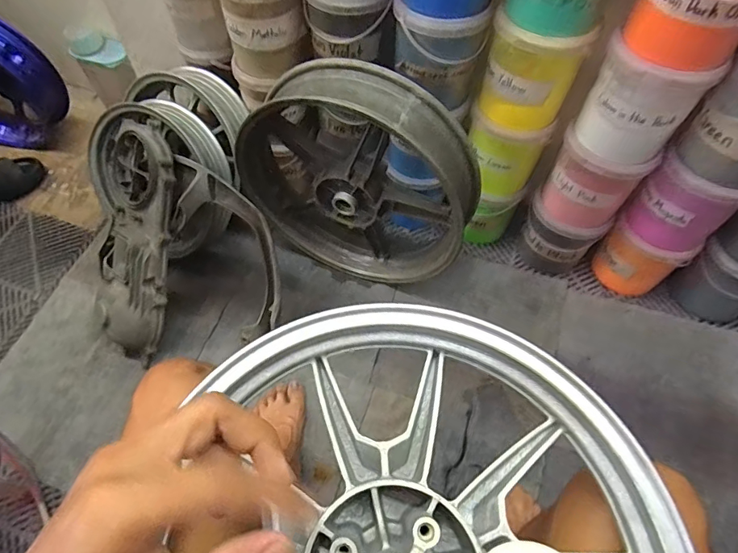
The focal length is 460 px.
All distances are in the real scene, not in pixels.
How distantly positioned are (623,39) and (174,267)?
37.12 inches

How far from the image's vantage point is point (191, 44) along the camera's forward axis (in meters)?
0.925

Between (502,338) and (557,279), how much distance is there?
757mm

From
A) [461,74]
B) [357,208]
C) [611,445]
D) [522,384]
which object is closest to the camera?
[611,445]

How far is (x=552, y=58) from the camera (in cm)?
71.1

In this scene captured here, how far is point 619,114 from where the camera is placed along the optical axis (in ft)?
2.336

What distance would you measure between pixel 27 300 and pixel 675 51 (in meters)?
1.282

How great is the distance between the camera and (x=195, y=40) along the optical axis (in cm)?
91.7

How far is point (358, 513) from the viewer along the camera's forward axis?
1.179 feet

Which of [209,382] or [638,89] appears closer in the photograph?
[209,382]

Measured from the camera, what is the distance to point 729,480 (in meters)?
0.831

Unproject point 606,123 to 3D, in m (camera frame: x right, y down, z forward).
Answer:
(0.372, -0.240, 0.736)

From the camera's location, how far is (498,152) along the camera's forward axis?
868 millimetres

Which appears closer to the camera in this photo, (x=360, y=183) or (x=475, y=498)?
(x=475, y=498)

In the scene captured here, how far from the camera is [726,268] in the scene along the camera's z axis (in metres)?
0.904

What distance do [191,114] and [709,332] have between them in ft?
3.870

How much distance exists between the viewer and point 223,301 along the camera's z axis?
1015 millimetres

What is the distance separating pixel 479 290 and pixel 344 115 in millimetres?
475

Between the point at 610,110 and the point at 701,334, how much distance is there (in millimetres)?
563

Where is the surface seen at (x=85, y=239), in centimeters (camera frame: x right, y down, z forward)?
(-68.8, -8.9, 108.8)

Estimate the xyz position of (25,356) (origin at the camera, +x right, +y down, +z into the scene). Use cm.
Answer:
(-71.5, 16.7, 92.7)

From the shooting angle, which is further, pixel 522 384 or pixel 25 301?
pixel 25 301

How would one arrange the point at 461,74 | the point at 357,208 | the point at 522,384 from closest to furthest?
the point at 522,384, the point at 461,74, the point at 357,208
